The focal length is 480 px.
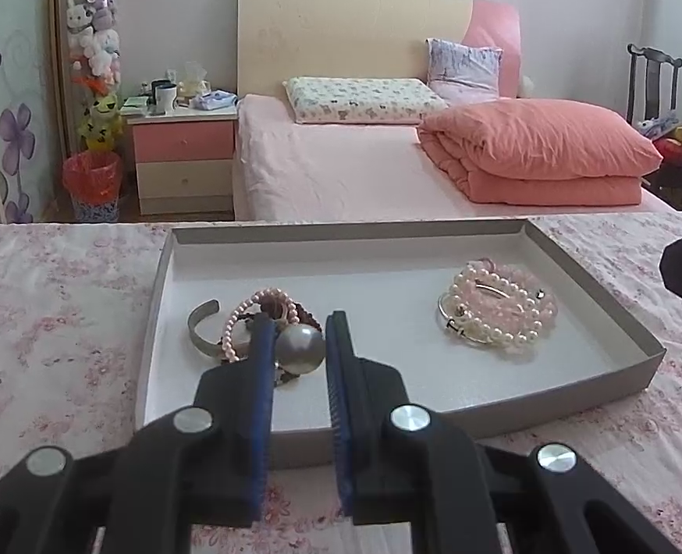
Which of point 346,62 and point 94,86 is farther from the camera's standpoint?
point 346,62

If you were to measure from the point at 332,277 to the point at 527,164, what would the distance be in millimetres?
1020

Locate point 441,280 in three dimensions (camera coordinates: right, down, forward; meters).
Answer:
(0.083, 0.004, 0.393)

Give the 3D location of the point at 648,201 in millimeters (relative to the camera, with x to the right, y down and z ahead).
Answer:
(1055, -216, 1381)

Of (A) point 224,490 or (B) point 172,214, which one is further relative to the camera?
(B) point 172,214

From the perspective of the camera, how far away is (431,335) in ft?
1.093

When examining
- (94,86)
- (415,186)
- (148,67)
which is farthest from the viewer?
(148,67)

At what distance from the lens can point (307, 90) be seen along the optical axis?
1862 mm

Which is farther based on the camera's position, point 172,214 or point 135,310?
point 172,214

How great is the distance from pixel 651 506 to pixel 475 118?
126.1 cm

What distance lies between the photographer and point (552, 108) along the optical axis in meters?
1.348

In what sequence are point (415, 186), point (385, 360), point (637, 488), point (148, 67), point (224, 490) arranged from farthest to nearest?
point (148, 67) > point (415, 186) > point (385, 360) > point (637, 488) > point (224, 490)

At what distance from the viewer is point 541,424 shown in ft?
0.870

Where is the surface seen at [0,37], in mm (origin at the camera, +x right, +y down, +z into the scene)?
(-1192, -804, 1207)

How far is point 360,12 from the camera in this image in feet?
6.569

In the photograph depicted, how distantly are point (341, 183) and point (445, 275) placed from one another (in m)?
0.993

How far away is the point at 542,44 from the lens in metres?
2.356

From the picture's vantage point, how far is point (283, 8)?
6.292 feet

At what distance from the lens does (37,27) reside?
59.69 inches

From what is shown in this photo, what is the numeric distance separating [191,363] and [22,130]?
177.8 cm

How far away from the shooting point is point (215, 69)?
2.055 m

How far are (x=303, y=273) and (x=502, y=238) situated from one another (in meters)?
0.192

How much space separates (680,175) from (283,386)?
248.2cm
